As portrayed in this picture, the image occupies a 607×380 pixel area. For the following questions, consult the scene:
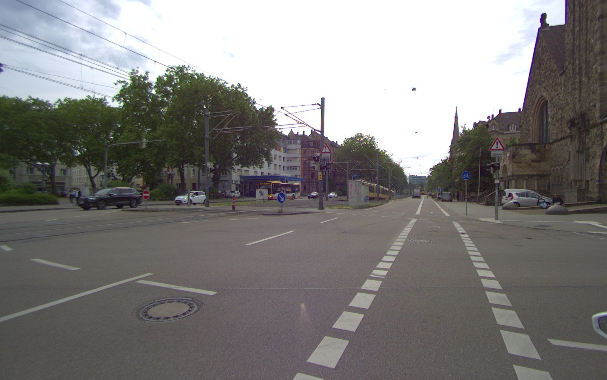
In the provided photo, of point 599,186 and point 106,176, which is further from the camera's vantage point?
point 106,176

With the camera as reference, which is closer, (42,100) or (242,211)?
(242,211)

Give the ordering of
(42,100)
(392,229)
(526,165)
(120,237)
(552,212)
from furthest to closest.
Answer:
(42,100) > (526,165) > (552,212) > (392,229) > (120,237)

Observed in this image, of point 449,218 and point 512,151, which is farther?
point 512,151

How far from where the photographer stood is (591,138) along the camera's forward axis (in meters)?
25.5

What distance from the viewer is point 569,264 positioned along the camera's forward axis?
20.7ft

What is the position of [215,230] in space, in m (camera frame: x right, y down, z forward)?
(-3.00, 1.20, 10.33)

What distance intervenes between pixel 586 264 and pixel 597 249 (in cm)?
265

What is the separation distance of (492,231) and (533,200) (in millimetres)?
19989

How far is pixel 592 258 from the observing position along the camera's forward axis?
699 centimetres

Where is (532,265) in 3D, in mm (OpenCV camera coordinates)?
(4510, 1394, 6194)

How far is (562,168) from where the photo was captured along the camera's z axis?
102 feet

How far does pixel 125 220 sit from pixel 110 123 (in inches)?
2136

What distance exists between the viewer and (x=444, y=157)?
60.1 metres

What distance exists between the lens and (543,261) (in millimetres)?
6522

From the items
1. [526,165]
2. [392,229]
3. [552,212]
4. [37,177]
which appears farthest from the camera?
[37,177]

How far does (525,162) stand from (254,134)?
3691 centimetres

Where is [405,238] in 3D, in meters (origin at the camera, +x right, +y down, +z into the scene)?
(2.96, 1.32, 9.21)

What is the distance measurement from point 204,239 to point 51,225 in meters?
6.61

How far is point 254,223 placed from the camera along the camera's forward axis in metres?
12.5

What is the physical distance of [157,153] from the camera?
5042 cm

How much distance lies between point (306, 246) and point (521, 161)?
37532mm

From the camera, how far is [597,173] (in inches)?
990
